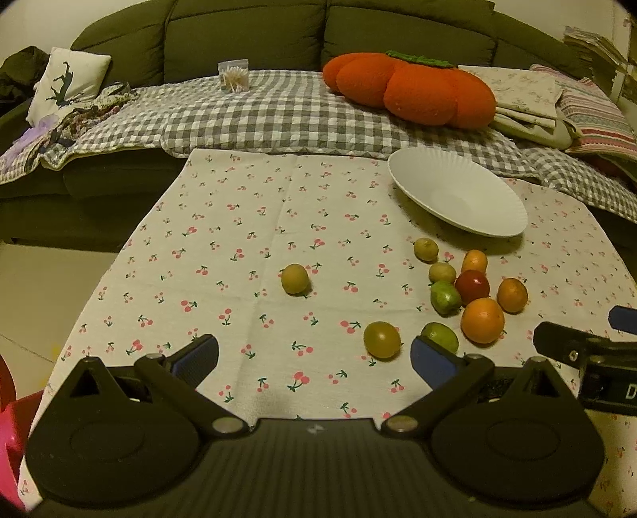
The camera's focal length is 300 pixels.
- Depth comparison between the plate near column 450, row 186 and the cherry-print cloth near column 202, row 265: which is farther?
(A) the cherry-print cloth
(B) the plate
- B
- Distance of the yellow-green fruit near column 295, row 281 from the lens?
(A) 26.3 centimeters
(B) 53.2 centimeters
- A
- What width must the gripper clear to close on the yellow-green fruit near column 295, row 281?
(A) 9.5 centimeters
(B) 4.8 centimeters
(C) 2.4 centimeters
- C
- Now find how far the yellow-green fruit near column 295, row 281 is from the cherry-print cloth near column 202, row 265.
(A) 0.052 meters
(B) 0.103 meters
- B
